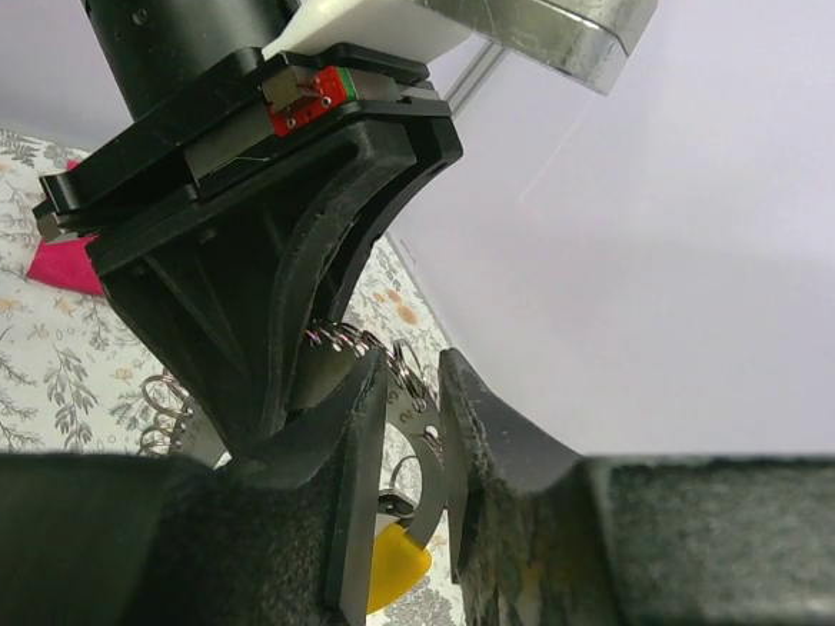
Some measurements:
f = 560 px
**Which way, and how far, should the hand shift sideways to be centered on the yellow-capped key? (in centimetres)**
left 0.4 centimeters

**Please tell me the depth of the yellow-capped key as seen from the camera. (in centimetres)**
approx. 15.8 centimeters

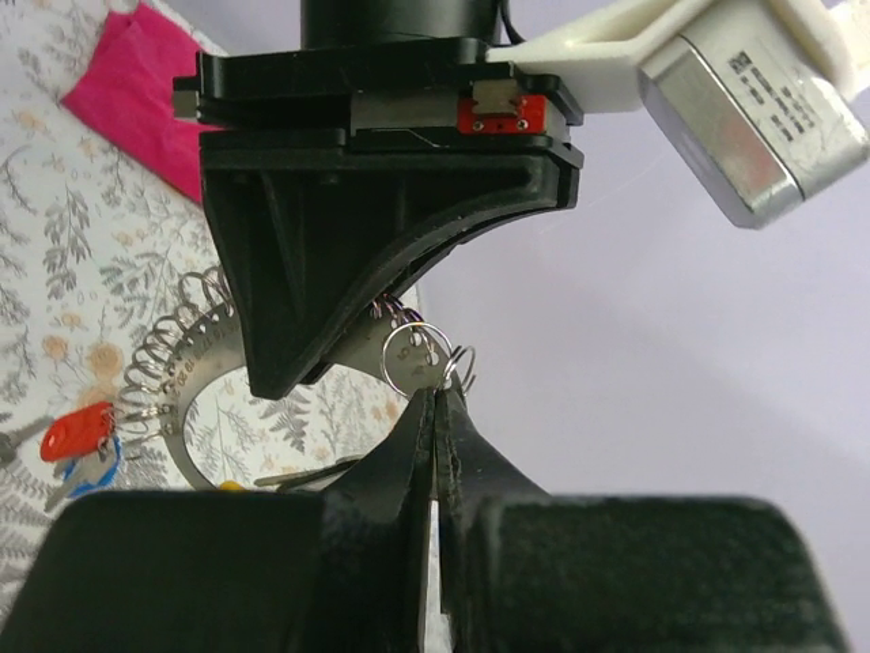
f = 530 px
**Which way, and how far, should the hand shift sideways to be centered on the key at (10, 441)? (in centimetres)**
left 29.6 centimeters

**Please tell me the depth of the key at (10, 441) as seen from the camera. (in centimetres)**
approx. 36.3 centimeters

